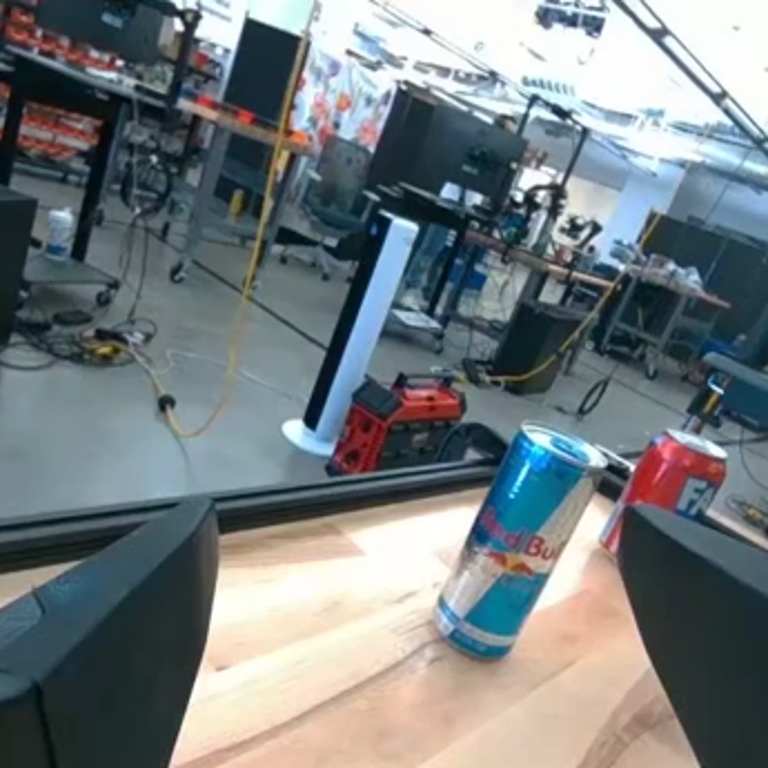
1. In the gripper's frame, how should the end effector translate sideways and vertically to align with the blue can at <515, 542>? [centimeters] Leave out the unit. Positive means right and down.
(+7.6, +14.7)
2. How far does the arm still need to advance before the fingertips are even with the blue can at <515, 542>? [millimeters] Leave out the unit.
247
